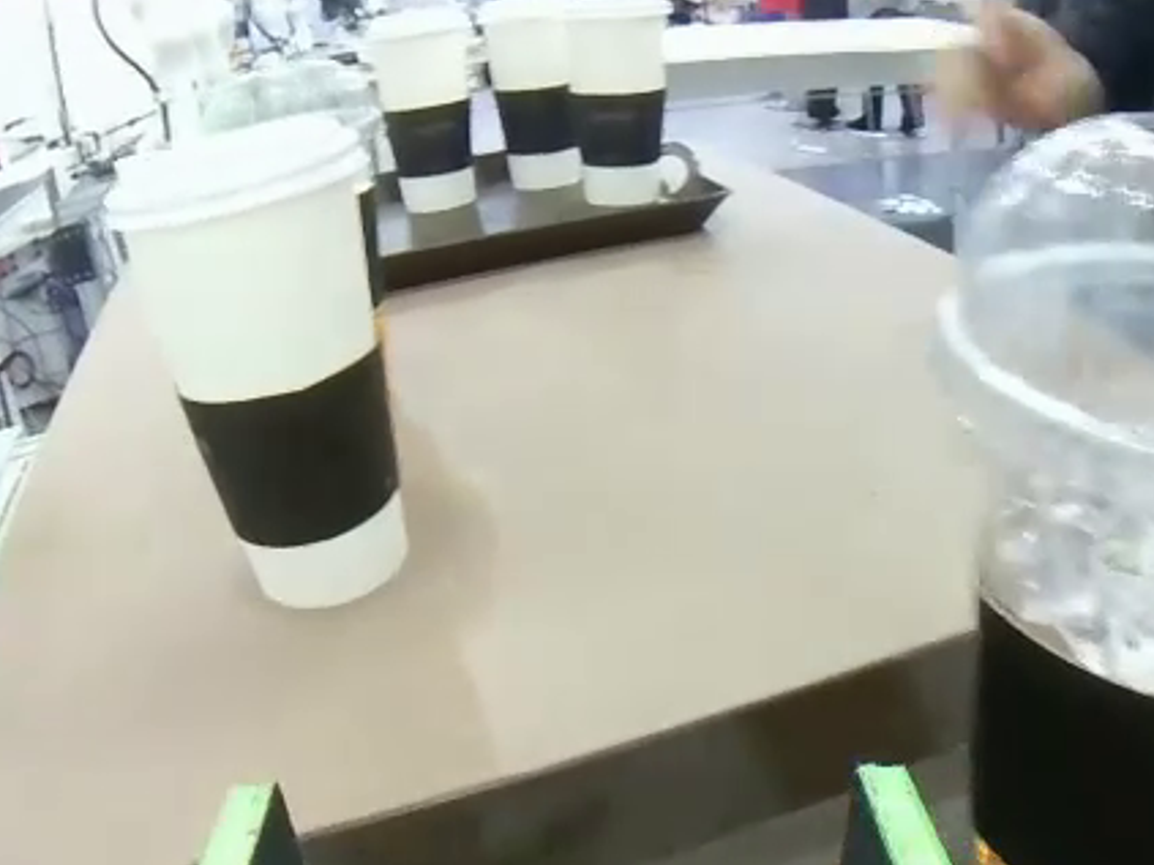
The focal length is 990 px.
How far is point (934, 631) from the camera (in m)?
0.318
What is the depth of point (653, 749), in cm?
24.3
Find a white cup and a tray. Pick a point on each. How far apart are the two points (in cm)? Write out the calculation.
White cup: pixel (615, 28), depth ≈ 68.2 cm
Tray: pixel (579, 227), depth ≈ 67.2 cm
Difference across the image ≈ 16.2 cm
Depth difference = 68.2 - 67.2 = 1.0 cm
Straight-line distance = √(difference across the image² + depth difference²) = √(16.2² + 1.0²) = 16.2 cm
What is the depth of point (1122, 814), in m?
0.143
